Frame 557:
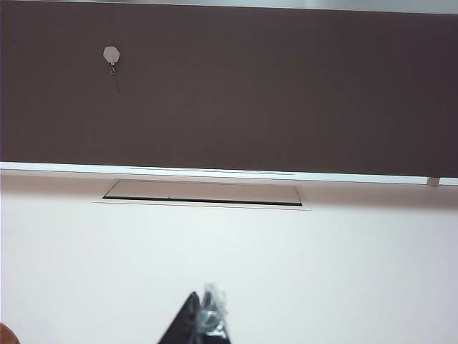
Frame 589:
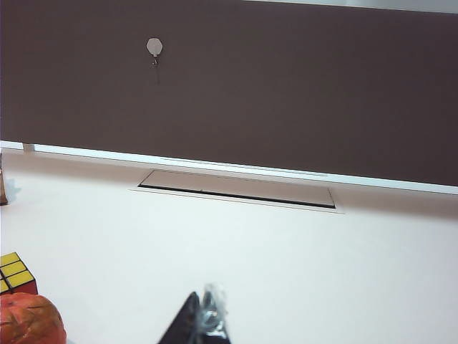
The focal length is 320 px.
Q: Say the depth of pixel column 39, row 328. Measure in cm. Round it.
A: around 23 cm
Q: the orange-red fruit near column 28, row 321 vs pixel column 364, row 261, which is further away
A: pixel column 364, row 261
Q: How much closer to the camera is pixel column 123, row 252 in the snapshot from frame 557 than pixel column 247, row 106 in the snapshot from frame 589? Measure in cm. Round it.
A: 23 cm
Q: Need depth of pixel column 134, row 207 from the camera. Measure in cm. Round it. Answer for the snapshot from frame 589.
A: around 54 cm
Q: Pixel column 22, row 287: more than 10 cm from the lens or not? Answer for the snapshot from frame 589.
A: yes
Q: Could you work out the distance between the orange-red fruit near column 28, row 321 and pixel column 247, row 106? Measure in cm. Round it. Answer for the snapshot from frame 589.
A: around 53 cm
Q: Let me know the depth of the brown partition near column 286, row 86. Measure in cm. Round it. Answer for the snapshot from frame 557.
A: around 65 cm
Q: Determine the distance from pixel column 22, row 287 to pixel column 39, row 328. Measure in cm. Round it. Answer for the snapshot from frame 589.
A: around 6 cm
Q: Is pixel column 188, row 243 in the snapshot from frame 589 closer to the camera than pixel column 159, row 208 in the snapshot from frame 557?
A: yes
